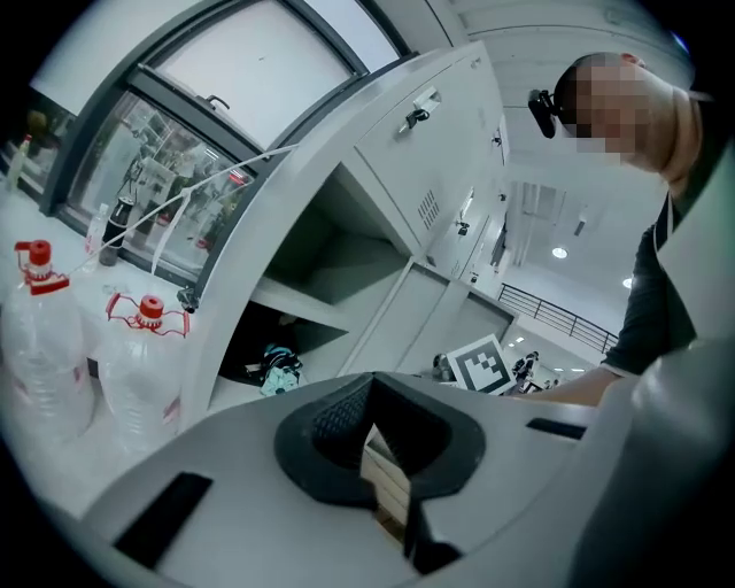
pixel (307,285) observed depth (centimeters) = 60.2
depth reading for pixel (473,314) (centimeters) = 31.7
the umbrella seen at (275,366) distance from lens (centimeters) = 34.5
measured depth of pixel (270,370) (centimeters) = 33.6
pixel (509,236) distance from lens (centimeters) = 483.5
